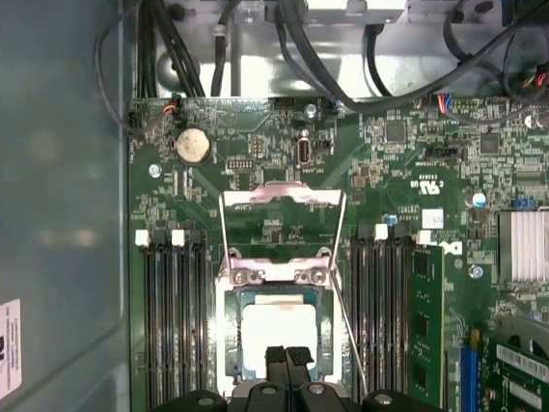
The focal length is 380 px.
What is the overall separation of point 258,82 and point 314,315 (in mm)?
150

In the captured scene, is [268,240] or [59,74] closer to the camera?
[59,74]

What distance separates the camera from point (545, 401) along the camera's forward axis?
6.85 inches

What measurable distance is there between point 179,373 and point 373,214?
0.151m

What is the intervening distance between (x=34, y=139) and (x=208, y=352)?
0.152 m

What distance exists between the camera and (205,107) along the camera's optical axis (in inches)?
9.16

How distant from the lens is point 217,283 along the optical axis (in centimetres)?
22.7

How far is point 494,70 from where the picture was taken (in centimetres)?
23.5

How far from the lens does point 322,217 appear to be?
0.764 ft

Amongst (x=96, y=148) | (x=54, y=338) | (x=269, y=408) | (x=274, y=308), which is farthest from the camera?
(x=274, y=308)

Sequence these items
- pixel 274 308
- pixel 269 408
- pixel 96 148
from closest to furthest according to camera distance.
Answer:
pixel 269 408 → pixel 96 148 → pixel 274 308

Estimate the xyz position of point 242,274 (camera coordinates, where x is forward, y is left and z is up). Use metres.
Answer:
(0.216, 0.018, -0.039)

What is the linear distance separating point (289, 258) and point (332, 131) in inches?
3.18

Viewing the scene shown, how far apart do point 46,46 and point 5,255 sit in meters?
0.083

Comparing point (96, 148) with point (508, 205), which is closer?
point (96, 148)

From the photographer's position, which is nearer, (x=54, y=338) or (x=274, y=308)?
(x=54, y=338)

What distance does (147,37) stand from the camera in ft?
0.808

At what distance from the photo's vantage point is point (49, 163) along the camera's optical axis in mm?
148

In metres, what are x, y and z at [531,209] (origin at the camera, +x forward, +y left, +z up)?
(0.236, -0.156, -0.002)

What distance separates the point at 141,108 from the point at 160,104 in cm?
1.2

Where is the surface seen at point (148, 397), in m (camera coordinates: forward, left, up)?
(0.223, 0.076, -0.115)

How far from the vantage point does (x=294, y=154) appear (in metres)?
0.234

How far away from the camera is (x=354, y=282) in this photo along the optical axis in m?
0.230
